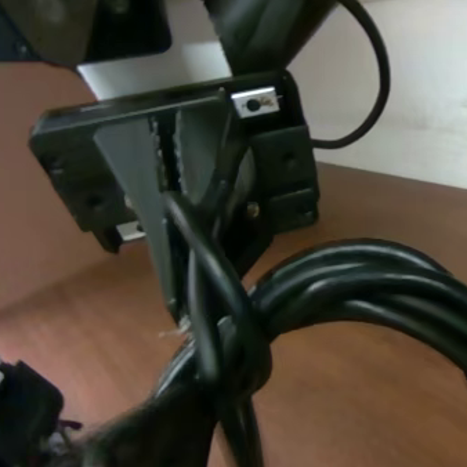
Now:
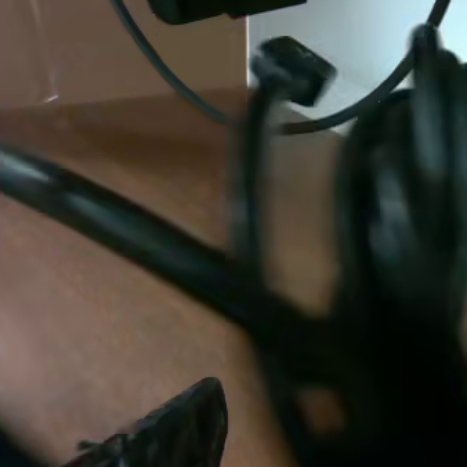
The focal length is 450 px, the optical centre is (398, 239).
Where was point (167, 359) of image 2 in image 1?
[309, 425]
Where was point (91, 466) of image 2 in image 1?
on the gripper
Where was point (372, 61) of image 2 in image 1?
[415, 102]
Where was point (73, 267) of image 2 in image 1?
hidden
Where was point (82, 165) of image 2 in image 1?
hidden
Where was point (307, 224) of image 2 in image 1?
hidden
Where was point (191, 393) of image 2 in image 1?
on the gripper
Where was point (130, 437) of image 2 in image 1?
on the gripper
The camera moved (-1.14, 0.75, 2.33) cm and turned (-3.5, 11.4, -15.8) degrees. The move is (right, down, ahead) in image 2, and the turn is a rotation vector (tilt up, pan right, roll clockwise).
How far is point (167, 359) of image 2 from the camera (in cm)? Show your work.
In image 1: (309, 425)
Lens distortion: small
With the camera's turn undone = (309, 425) rotated by (3.5, -11.4, 15.8) degrees = (168, 361)
Shift in y = 361 - 359 = 2 px, too small to triangulate
Depth ≈ 42.9 cm
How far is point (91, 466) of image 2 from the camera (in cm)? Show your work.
In image 1: it moves with the camera, so can't triangulate
Depth ≈ 5.9 cm
